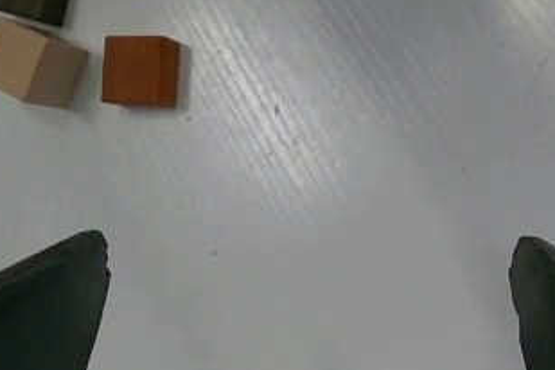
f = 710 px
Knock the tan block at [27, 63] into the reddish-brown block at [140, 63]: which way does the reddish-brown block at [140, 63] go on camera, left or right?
right
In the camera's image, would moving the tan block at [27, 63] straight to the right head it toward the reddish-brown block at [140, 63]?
yes
